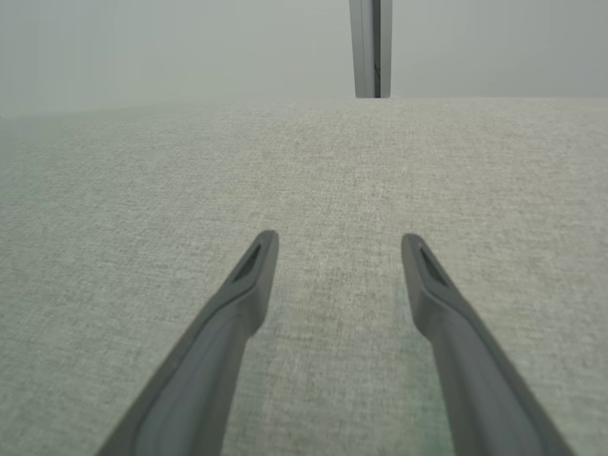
1. Is a pale upright post visible? Write 1 for yes and 0 for no.
1
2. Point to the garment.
not visible
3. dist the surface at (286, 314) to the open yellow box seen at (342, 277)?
no open yellow box in this image
